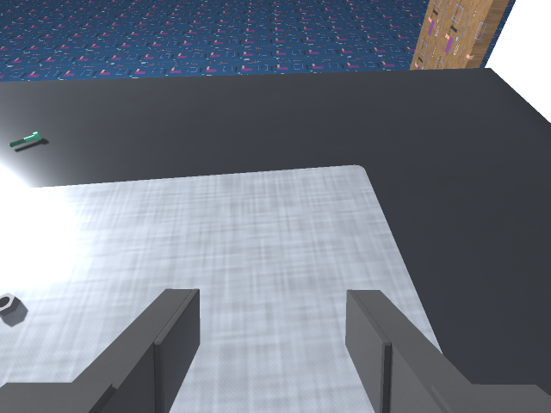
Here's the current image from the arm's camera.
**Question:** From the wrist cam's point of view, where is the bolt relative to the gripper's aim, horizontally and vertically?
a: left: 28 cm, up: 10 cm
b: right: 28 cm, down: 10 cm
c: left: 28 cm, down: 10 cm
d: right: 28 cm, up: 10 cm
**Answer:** a: left: 28 cm, up: 10 cm

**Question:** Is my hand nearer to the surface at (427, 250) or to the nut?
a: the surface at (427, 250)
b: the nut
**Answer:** a: the surface at (427, 250)

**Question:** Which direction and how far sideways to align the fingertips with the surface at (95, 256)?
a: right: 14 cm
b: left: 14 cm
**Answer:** b: left: 14 cm

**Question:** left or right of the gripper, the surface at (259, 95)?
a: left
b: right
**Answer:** a: left

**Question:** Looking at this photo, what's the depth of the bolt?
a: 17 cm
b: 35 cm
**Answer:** b: 35 cm

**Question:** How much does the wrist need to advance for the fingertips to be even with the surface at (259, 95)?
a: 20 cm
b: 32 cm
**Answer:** b: 32 cm

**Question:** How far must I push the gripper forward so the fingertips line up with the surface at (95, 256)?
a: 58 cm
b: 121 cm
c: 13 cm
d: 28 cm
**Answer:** c: 13 cm

